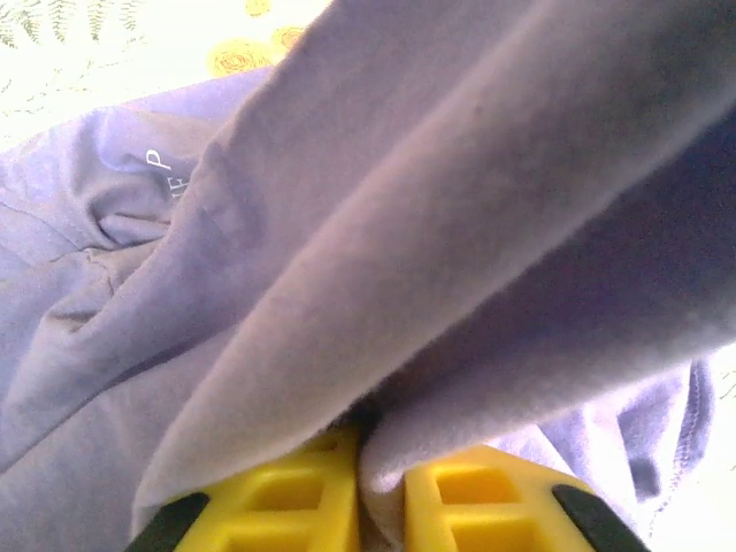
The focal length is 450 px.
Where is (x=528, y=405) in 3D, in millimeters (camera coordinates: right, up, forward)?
(20, -17, 58)

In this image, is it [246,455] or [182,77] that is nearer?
[246,455]

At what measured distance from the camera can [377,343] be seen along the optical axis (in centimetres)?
5.9

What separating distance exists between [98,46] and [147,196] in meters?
0.156

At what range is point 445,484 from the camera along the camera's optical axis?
0.069m

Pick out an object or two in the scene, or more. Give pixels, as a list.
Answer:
- t-shirt [346, 230]

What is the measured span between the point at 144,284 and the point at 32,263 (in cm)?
8.6

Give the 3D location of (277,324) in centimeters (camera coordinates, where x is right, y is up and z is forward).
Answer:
(-1.3, -0.7, 6.3)

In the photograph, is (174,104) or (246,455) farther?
(174,104)

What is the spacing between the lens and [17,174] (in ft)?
0.631

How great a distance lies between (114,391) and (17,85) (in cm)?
22.3

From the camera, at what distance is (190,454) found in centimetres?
6.5

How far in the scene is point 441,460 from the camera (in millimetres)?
71

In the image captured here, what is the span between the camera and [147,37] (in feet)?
0.920

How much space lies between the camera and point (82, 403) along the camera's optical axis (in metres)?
0.135

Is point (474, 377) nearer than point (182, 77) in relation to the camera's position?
Yes

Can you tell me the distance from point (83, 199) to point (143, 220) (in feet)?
0.076

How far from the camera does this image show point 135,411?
128 mm
